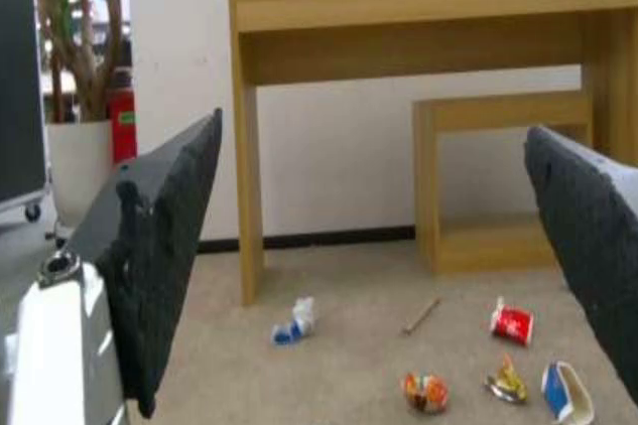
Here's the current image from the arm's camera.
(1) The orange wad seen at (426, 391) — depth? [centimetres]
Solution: Roughly 98.4 cm from the viewpoint.
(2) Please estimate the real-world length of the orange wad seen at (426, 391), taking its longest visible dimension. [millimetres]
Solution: Around 89 mm long.
